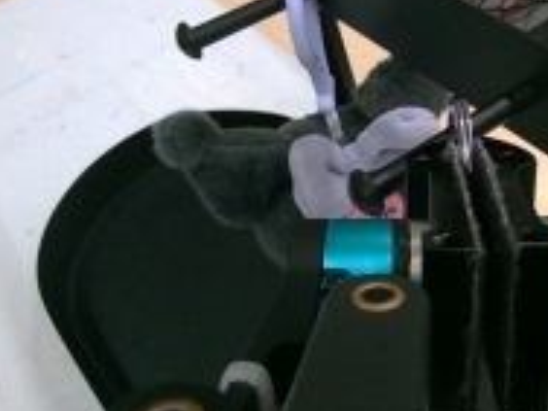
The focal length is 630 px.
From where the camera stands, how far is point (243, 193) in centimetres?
18.4

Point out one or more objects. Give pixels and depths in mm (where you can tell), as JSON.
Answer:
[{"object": "end peg", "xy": [424, 161], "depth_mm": 103}, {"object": "small metal key ring", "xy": [462, 123]}]

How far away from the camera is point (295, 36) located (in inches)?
5.99

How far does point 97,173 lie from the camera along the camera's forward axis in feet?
1.222

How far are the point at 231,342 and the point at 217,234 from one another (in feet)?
0.219

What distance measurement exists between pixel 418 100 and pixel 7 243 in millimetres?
290

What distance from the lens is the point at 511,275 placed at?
0.075 meters

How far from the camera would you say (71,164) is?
1.386 ft

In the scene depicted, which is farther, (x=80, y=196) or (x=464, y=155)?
(x=80, y=196)

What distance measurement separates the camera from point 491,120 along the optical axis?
3.98 inches

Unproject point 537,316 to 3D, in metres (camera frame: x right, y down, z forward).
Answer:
(0.033, 0.014, 0.076)

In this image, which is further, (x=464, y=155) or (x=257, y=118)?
(x=257, y=118)

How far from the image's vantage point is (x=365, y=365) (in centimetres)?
6.0

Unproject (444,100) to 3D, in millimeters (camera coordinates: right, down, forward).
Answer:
(50, -31, 181)

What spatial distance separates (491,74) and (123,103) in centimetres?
36.3

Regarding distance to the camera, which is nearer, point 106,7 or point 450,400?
point 450,400

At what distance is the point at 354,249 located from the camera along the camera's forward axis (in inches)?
3.38

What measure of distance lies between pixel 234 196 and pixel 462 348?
11.2 centimetres
